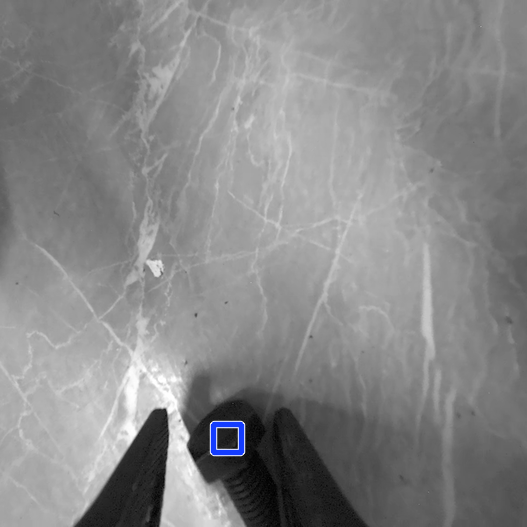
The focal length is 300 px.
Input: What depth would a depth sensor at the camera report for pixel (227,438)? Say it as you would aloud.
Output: Three inches.
